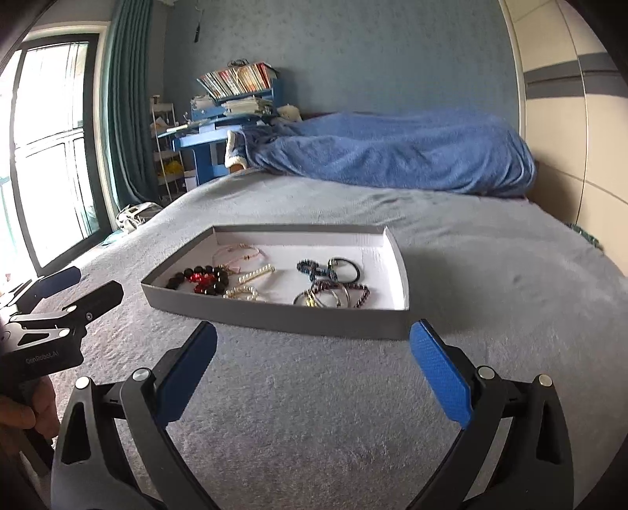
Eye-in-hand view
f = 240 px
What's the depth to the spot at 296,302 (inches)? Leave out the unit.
10.0
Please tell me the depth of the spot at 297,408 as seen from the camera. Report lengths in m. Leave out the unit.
0.148
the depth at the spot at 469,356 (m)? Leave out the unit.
0.168
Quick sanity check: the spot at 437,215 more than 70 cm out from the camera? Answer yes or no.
No.
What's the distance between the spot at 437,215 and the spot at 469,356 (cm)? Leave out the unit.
42.3
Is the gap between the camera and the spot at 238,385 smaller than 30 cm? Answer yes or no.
Yes.
